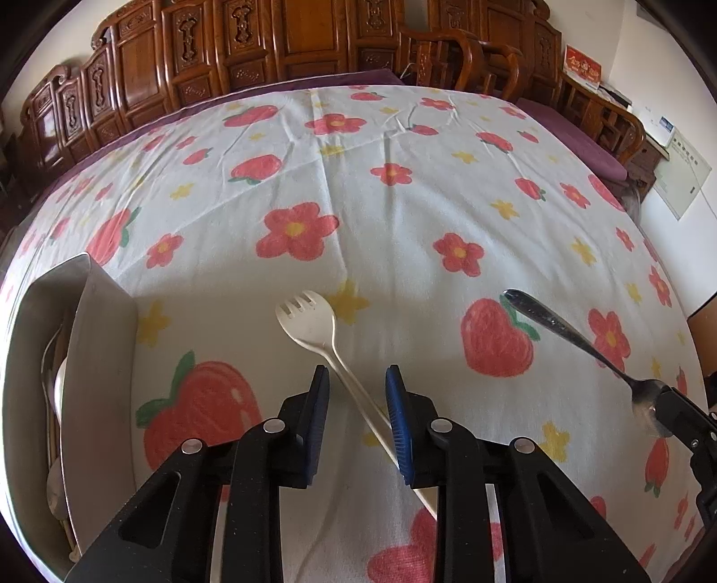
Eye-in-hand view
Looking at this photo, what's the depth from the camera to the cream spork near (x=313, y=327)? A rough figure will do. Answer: 5 inches
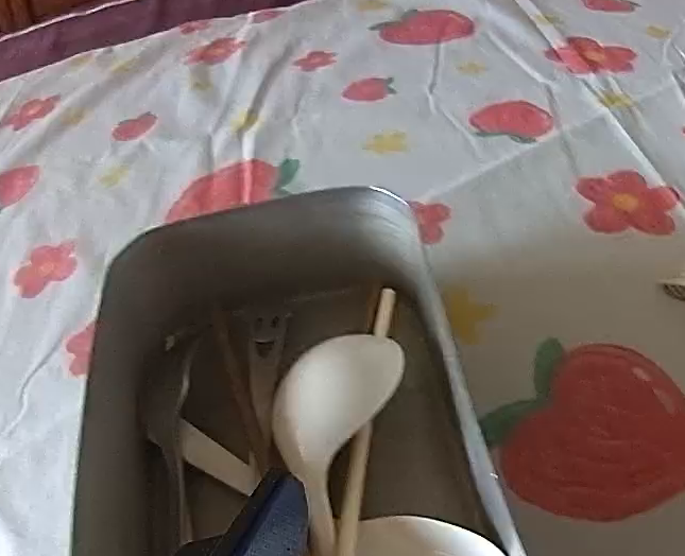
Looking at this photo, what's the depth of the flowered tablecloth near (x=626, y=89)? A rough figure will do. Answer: 15 inches
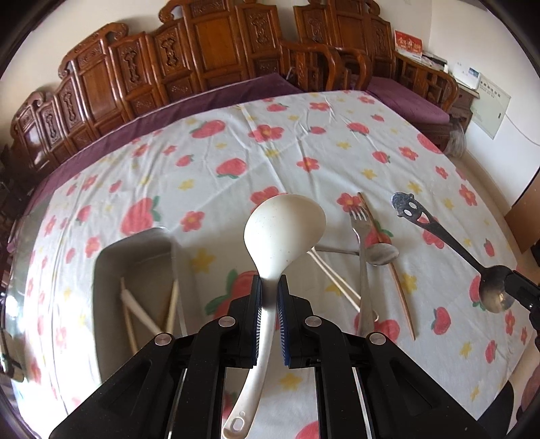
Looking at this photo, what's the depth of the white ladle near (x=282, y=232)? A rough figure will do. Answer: 5 inches
